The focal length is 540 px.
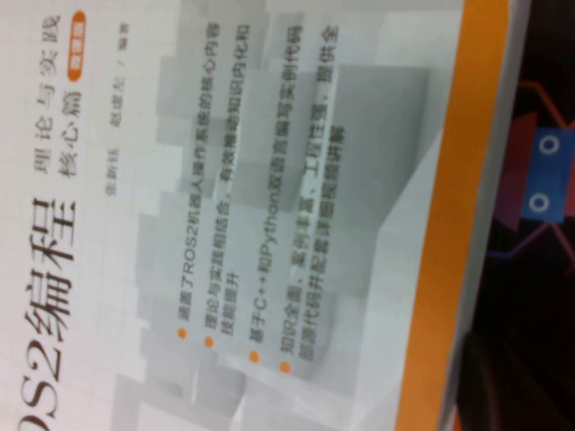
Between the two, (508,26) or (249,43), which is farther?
(249,43)

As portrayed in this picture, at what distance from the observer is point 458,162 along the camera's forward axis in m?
0.104

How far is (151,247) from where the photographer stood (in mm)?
135

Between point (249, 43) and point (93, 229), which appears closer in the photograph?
point (249, 43)

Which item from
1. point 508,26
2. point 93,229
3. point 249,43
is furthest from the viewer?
point 93,229

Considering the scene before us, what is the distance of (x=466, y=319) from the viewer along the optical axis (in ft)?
0.362

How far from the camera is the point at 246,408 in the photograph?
0.128 meters

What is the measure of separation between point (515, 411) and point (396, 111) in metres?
0.058

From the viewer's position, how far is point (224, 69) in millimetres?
122

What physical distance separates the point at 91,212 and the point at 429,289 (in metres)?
0.088

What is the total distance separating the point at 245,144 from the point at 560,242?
70mm

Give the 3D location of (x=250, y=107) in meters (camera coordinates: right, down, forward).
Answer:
(-0.008, -0.027, 0.120)

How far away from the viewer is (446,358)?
4.26 inches

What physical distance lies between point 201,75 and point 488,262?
77 mm

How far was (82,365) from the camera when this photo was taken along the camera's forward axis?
0.488 ft

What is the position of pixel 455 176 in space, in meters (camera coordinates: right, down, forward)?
(0.032, -0.010, 0.104)

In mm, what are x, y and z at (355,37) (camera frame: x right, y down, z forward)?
(14, -38, 109)

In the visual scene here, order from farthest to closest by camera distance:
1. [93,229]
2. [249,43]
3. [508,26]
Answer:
[93,229]
[249,43]
[508,26]

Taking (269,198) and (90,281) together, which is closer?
(269,198)

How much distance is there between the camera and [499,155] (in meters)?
0.109

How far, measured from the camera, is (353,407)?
117 millimetres

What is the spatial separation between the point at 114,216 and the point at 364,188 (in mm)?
66

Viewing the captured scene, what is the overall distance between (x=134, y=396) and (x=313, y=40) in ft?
0.322
